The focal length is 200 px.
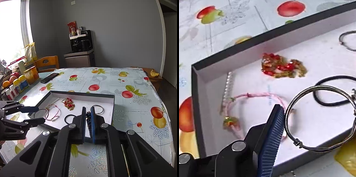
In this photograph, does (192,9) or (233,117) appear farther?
(192,9)

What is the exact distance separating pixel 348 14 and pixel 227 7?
0.274 meters

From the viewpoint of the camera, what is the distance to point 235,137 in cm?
22.3

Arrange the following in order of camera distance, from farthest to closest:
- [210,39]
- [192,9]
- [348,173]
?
1. [192,9]
2. [210,39]
3. [348,173]

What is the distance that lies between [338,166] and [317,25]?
0.197m

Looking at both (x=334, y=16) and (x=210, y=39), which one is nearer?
(x=334, y=16)

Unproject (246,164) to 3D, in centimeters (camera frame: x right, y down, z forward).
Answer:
(-1.0, 3.2, 7.9)

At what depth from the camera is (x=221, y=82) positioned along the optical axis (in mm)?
278

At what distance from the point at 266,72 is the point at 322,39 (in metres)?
0.100

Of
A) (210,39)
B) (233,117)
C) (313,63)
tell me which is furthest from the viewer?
(210,39)

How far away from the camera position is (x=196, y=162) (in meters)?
0.084

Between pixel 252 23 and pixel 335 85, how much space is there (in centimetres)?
20.5

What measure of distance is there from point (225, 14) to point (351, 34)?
0.890 feet

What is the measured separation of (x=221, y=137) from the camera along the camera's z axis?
0.744 feet

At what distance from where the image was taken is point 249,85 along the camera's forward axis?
0.857 ft

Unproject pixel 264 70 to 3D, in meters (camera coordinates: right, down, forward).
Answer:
(-0.005, -0.024, 0.261)

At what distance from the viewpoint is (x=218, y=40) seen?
1.141ft

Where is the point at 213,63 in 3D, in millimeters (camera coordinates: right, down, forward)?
(-78, -33, 266)

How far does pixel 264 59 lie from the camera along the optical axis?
0.261 meters

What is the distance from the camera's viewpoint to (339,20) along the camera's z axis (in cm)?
27.4

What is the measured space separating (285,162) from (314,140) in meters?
0.055

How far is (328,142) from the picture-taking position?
15.4cm

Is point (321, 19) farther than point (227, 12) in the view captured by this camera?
No
